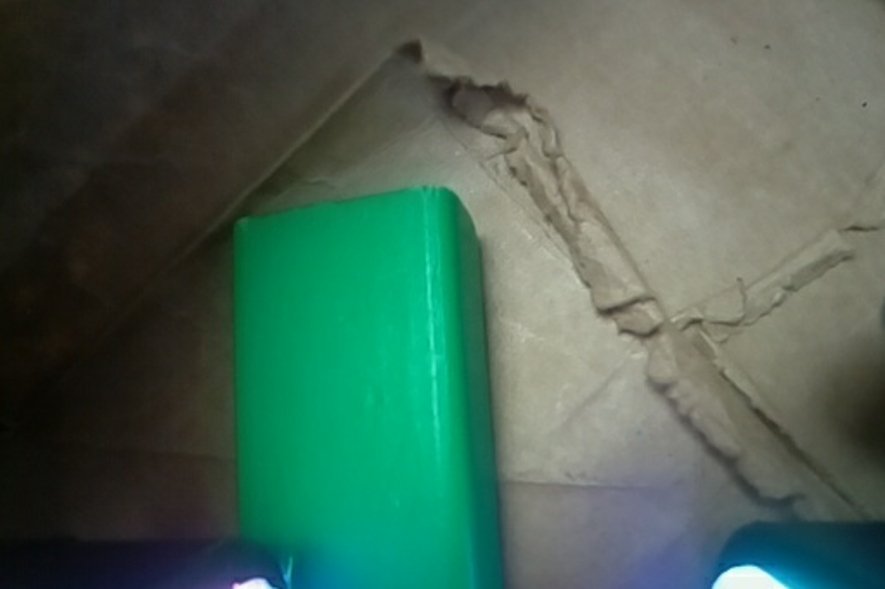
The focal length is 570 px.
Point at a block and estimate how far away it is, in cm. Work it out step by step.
Position in the image: (366, 456)
Opposite edges: (237, 475), (493, 458)
Size in the image = sqrt((493 - 237)^2 + (475 - 458)^2) = 257 px
True size: about 3.3 cm
Depth = focal length * true size / size in the image = 570 * 3.3 / 257 = 7.3 cm
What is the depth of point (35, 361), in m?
0.085
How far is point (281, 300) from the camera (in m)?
0.073
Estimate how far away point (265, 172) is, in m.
0.086
